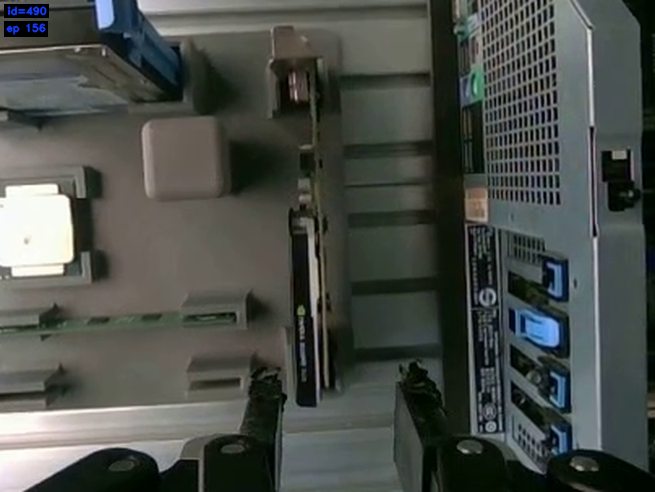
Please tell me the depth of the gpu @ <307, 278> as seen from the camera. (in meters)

Around 0.299 m.

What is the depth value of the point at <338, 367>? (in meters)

Around 0.383 m.

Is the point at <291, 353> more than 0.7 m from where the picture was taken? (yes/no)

No.

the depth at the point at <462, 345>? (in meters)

Around 0.376 m.

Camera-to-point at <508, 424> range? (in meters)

Around 0.372 m.

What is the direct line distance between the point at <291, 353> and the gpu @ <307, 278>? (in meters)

Around 0.040 m.

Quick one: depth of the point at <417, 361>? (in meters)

Around 0.386 m.

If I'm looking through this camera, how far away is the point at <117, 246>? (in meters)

Around 0.365 m.

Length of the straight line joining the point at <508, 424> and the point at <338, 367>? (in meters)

Around 0.102 m.

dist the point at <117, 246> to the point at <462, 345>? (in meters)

Around 0.208 m.

